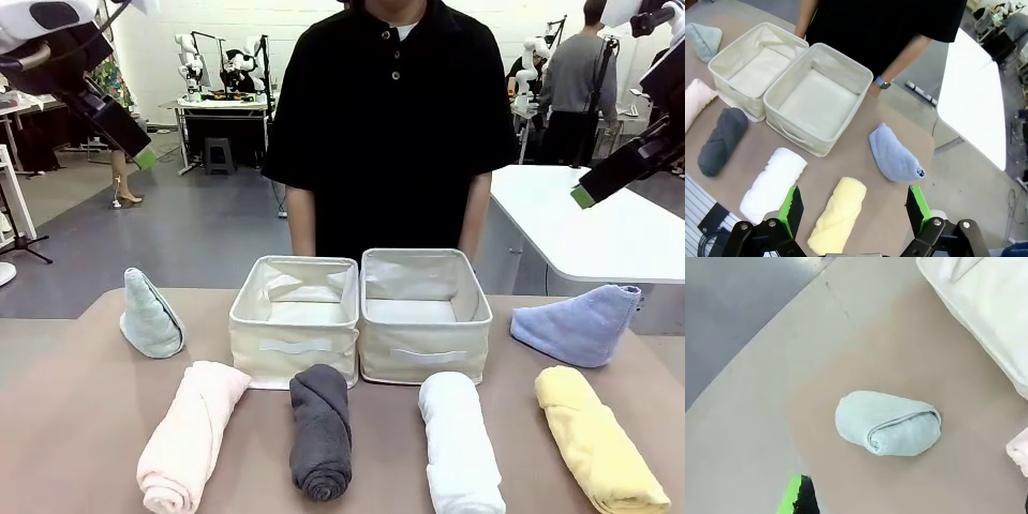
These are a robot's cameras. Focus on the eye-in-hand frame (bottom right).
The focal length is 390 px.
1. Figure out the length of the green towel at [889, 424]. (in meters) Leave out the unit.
0.180
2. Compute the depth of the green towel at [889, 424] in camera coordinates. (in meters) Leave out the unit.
0.529
